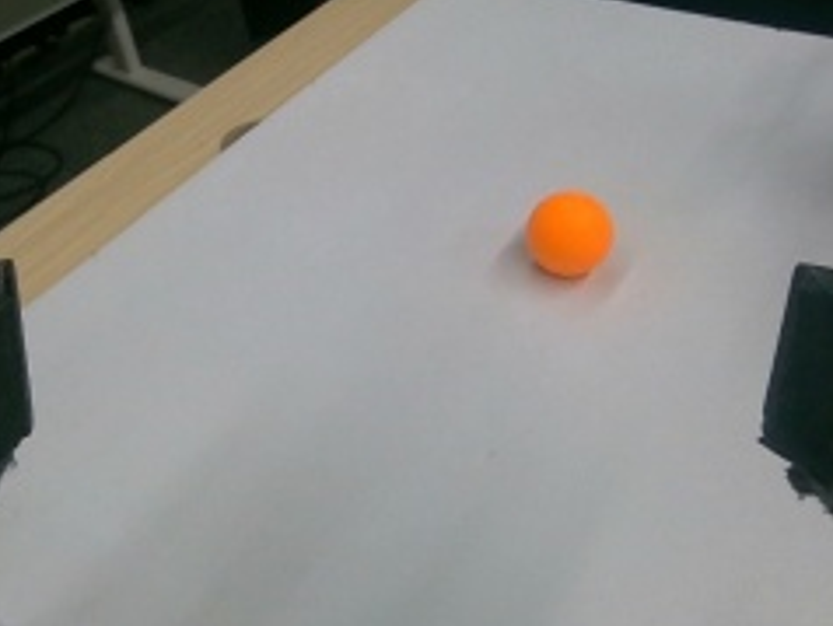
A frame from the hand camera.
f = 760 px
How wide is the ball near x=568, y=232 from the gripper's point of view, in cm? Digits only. 4.0
